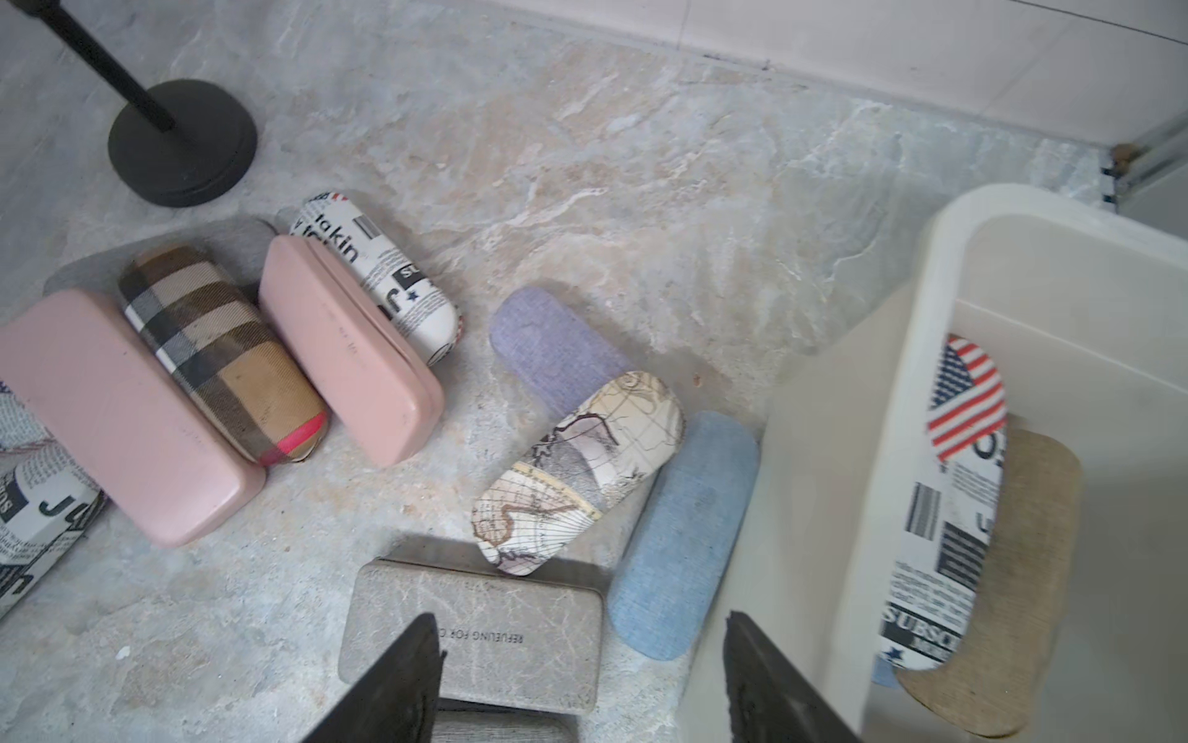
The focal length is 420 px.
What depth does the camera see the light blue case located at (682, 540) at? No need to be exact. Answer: The z-distance from the camera to the light blue case located at (682, 540) is 271 mm.
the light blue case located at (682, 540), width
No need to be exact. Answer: The width across the light blue case located at (682, 540) works out to 62 mm.
